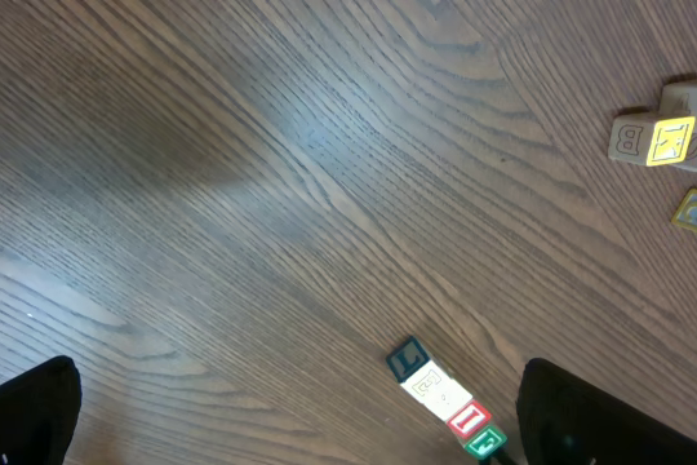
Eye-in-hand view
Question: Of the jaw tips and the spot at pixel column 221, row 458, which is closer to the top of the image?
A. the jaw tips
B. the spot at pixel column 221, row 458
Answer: A.

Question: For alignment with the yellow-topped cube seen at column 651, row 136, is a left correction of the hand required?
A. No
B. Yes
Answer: A.

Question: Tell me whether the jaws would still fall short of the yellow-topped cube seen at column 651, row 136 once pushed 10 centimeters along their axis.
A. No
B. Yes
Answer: B.

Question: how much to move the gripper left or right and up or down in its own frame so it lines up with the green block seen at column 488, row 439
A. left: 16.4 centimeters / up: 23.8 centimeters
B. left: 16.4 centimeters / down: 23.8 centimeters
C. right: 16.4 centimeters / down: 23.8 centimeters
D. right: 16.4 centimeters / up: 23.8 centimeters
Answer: C.

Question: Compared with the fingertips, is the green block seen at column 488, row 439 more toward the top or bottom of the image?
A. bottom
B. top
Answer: A.

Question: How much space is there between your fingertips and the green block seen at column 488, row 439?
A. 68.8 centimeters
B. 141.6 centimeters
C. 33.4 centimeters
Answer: C.

